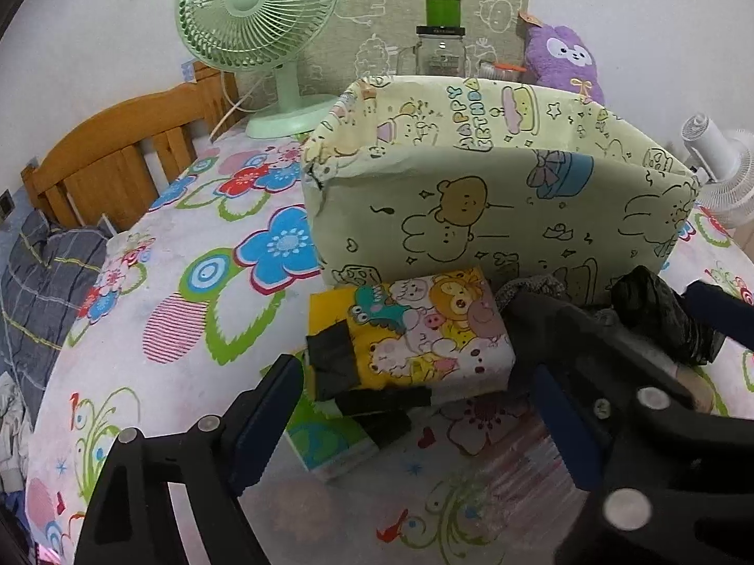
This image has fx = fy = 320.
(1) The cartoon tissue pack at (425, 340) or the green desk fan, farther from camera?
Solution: green desk fan
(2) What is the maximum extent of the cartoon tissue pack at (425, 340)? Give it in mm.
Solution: 73
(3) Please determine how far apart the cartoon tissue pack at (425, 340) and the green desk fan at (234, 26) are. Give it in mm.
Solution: 406
